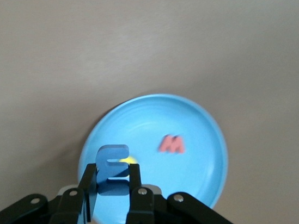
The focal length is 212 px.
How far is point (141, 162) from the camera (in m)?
0.29
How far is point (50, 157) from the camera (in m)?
0.27
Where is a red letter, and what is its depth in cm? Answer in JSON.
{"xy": [172, 144], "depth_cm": 28.9}
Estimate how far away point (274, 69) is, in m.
0.32
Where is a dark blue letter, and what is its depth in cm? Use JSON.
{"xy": [111, 175], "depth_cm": 14.8}
